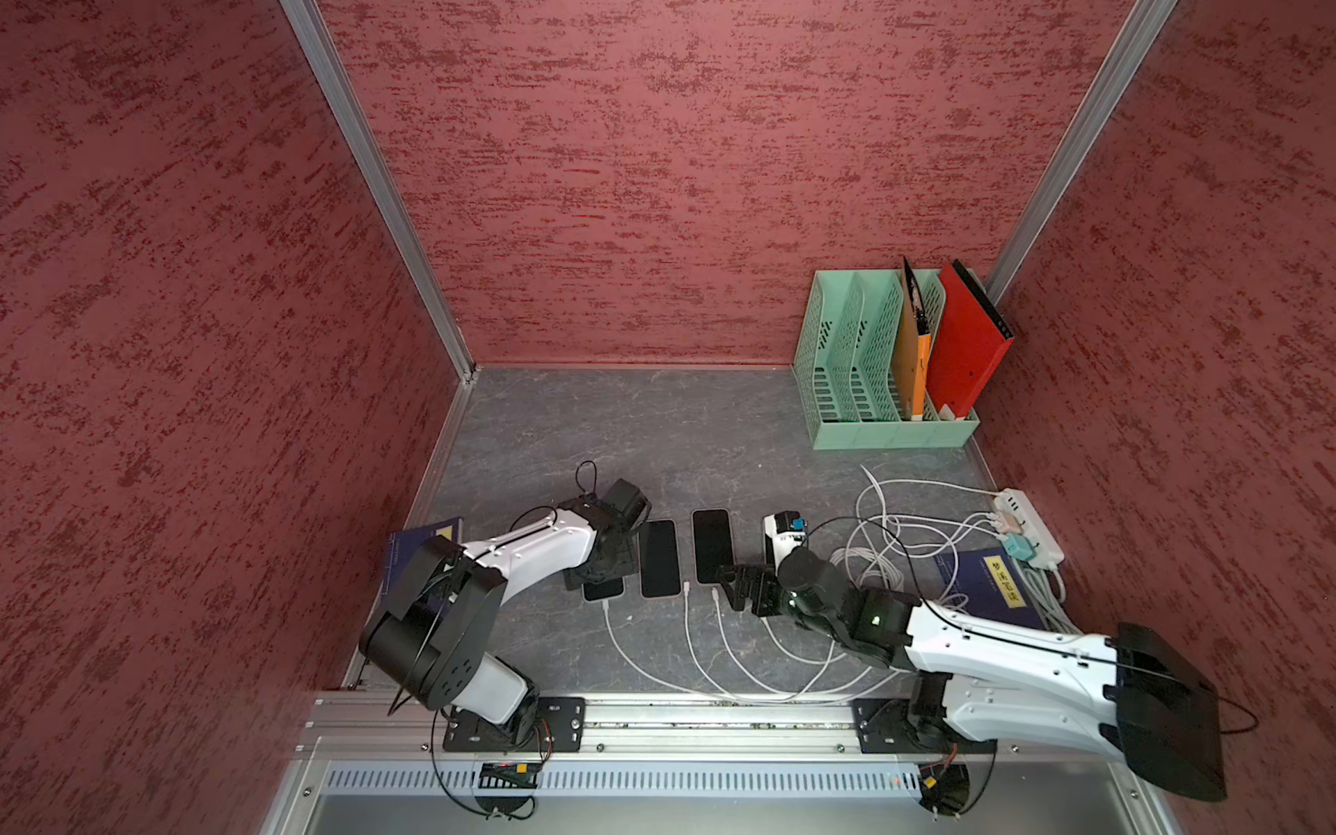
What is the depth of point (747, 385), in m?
1.204
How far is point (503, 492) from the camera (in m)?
1.010
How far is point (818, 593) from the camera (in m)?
0.598
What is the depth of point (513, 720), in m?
0.647
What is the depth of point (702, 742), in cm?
74.9
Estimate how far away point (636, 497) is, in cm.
76.6
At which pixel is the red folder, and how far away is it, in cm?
(957, 372), 95.0 cm
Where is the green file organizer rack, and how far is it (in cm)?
(838, 356), 118.1 cm
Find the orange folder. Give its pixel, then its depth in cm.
(913, 383), 95.3 cm
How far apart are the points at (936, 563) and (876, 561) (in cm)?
11.6
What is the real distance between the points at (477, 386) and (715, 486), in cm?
62.2
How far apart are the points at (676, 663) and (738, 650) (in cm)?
10.4
